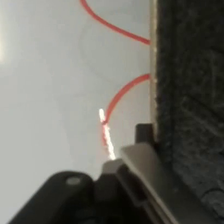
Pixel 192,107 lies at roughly 0.14 m from the camera.
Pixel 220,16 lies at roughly 0.12 m from the camera.
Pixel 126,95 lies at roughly 0.20 m from the camera.
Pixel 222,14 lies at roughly 0.12 m from the camera.
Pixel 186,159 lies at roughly 0.14 m from the camera.
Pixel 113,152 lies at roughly 0.21 m from the camera.
